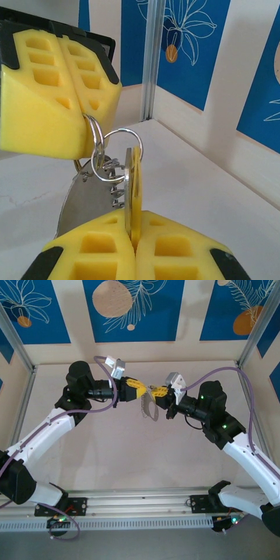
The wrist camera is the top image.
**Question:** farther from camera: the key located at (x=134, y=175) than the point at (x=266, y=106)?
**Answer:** no

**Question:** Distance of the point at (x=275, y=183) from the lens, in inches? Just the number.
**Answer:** 23.1

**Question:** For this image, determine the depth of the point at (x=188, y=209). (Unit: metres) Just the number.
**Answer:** 0.561

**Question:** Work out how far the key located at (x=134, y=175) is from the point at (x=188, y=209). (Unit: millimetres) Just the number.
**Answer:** 527

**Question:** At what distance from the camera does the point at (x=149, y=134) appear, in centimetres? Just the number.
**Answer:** 83.4

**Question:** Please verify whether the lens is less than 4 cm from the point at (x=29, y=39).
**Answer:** no

